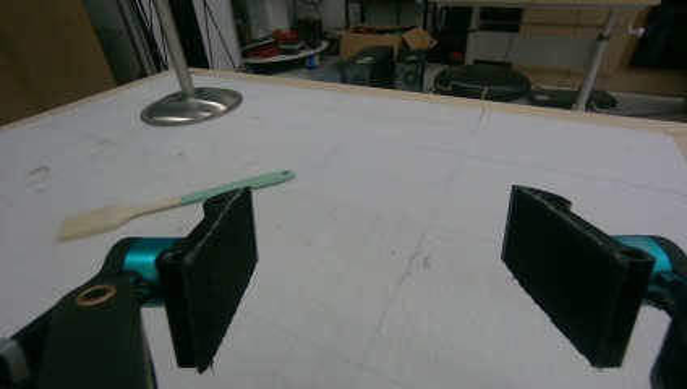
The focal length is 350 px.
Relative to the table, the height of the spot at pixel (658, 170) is 0.0 inches.
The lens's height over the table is 7.3 inches.
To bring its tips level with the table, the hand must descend 4.5 inches.
